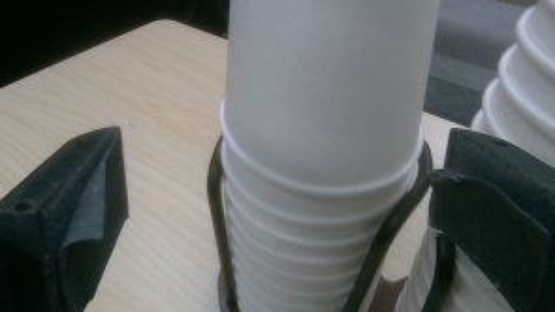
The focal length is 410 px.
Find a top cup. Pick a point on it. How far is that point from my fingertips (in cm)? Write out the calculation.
Where the fingertips would meet: at (276, 143), depth ≈ 11.2 cm
Top cup: at (335, 36), depth ≈ 12.4 cm
Ahead = object depth - fingertip depth = 12.4 - 11.2 = 1.2 cm
Right of the fingertips ≈ 1.9 cm
Down from the fingertips ≈ -3.2 cm
Total distance = √(ahead² + right² + down²) = √(1.2² + 1.9² + (-3.2)²) = 3.9 cm
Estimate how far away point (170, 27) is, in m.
0.606
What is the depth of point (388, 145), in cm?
14.9
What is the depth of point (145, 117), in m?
0.438
